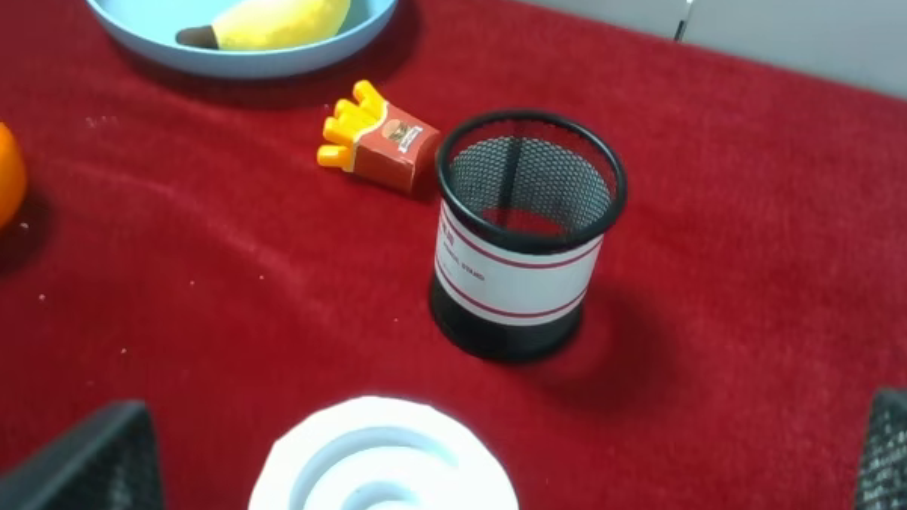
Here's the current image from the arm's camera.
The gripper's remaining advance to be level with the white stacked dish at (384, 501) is 20.7 centimeters.
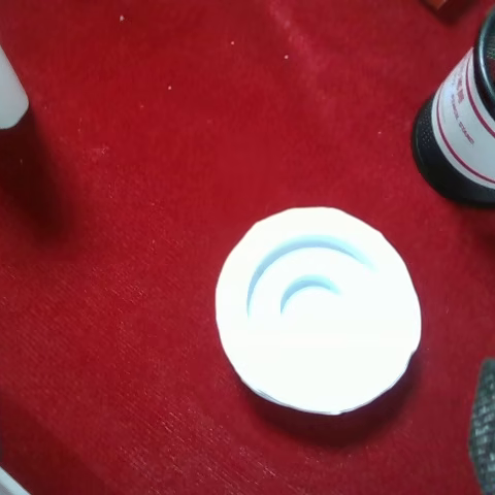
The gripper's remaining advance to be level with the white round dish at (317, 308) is 19.6 centimeters.
